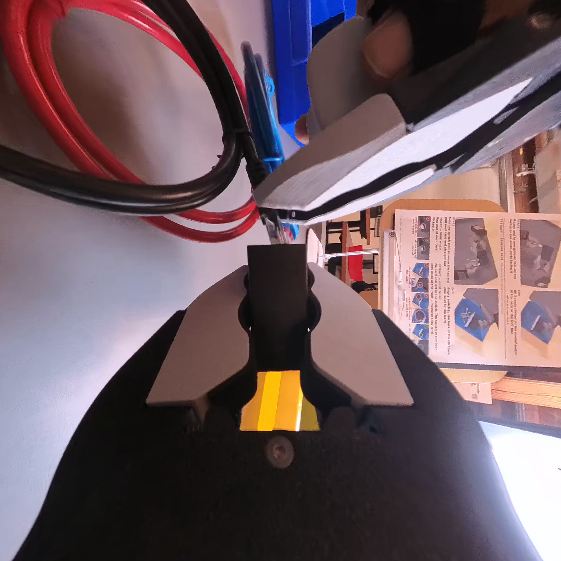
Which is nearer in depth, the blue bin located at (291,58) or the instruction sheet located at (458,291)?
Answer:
blue bin
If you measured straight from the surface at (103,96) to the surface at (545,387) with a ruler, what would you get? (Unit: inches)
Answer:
126.9
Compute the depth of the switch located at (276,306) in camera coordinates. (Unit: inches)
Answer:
3.8
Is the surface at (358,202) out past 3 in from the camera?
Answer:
yep
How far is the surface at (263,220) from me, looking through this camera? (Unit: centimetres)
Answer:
11.0
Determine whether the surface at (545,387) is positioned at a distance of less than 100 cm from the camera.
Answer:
nope
